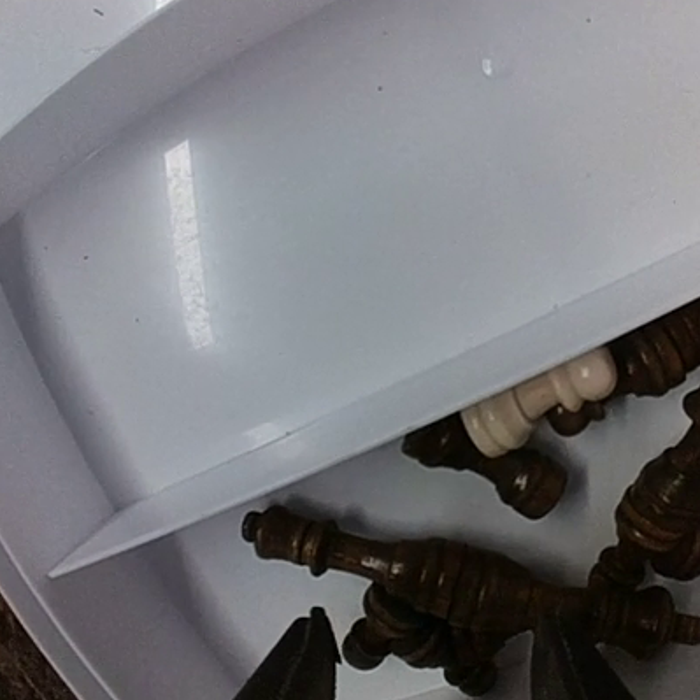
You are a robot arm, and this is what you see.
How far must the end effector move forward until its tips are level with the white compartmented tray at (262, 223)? about 5.6 cm
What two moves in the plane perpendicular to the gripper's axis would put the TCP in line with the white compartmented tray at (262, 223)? 3.5 cm left and 5.7 cm up
